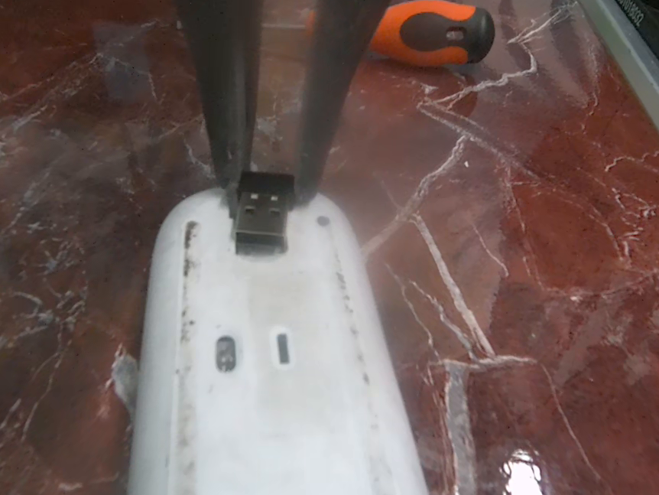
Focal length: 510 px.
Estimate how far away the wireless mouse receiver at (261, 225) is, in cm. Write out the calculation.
Actual span: about 2.2 cm
Endpoints: (259, 256), (265, 172)
Span in the image = sqrt((265 - 259)^2 + (256 - 172)^2) = 84 px
Distance from the camera = focal length * actual span / span in the image = 510 * 2.2 / 84 = 13.4 cm
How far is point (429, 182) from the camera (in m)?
0.18
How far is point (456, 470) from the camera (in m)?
0.11
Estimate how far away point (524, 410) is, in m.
0.12
